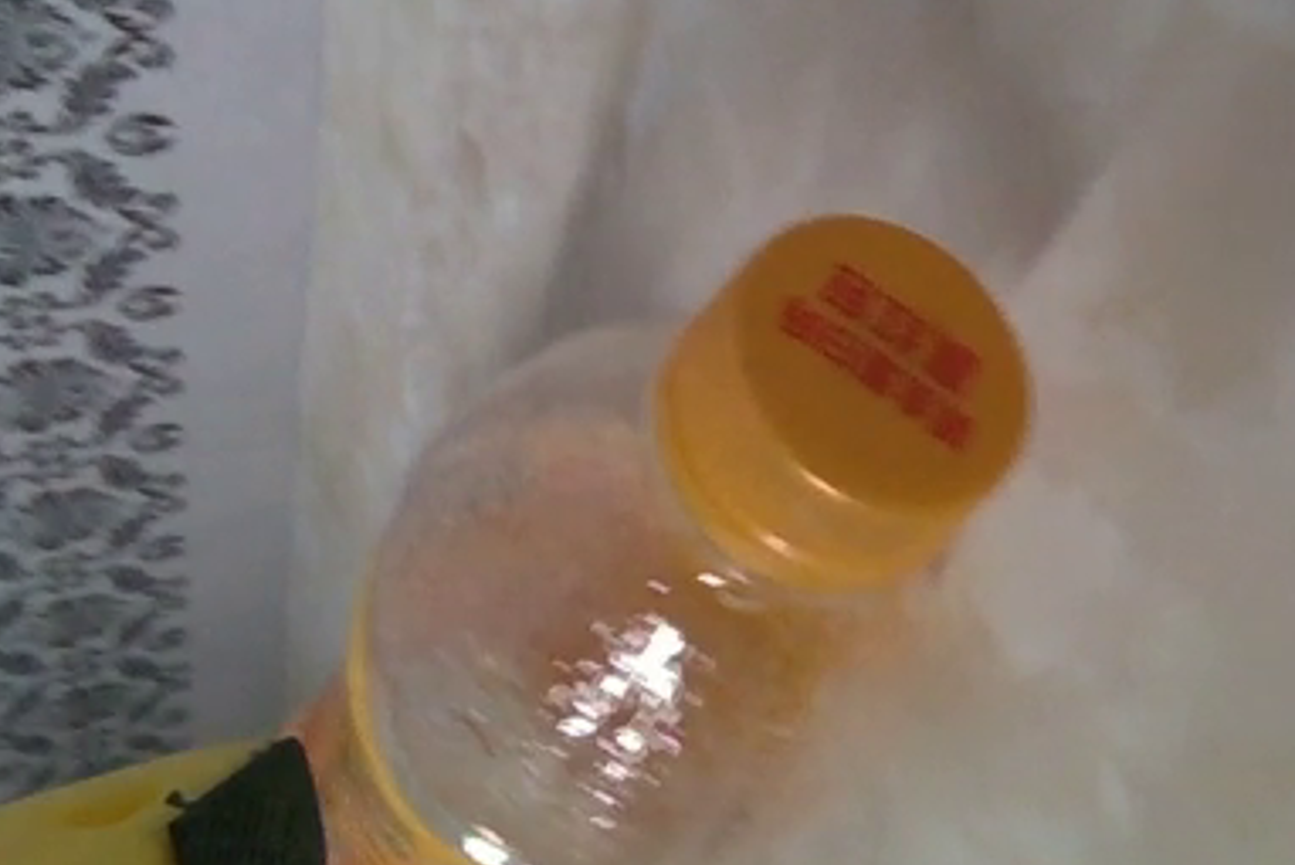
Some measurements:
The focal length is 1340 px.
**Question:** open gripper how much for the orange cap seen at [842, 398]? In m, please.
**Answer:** I'd say 0.032 metres.

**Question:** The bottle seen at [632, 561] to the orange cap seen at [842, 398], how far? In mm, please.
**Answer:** About 35 millimetres.

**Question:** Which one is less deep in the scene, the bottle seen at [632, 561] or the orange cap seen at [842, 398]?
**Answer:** the orange cap

